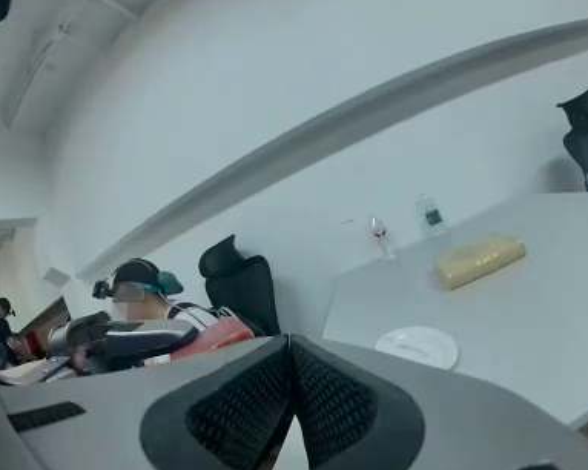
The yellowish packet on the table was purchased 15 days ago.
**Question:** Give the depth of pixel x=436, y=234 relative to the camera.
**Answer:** 98.9 cm

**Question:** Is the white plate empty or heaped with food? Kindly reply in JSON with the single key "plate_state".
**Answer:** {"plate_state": "empty"}

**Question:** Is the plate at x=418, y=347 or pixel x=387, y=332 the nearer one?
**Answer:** the plate at x=418, y=347

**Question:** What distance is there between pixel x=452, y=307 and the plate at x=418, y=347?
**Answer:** 13.8 cm

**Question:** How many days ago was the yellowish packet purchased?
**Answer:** 15 days ago

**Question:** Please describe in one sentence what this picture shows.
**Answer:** A tilted view past a dark two-fingered gripper shows a pale table with a white plate, a yellowish packet and two clear bottles, while a person wearing head-mounted gear is at the left near a black chair.

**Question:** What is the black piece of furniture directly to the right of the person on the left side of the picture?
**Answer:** An office chair

